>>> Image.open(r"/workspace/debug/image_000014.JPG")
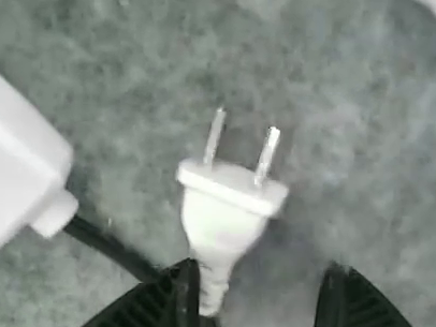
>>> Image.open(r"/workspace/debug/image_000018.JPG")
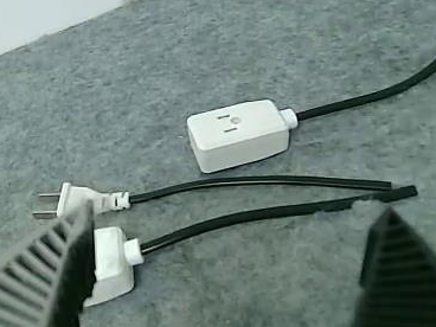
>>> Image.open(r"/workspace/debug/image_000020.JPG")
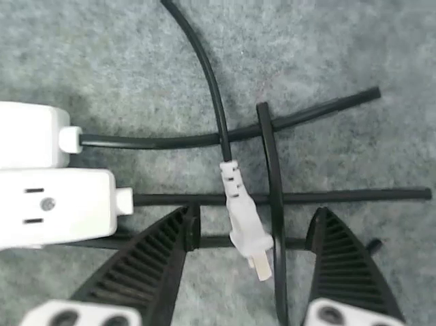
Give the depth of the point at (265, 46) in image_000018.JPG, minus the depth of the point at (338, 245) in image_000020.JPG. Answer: 26.1 cm
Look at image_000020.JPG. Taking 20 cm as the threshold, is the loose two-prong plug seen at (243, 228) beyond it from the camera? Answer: no
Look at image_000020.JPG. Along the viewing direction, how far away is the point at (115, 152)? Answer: around 14.2 cm
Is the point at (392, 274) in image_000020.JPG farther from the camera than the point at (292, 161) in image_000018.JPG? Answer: no
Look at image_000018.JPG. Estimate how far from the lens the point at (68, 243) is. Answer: around 10.6 cm
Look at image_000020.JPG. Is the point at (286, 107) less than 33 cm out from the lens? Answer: yes
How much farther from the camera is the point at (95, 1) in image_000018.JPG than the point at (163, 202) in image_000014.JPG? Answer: 32.5 cm
